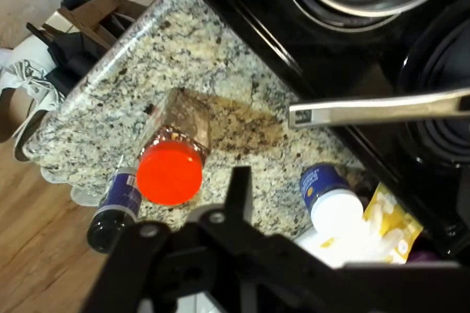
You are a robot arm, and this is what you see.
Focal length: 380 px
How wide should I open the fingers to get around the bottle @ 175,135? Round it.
Approximately 6 centimeters.

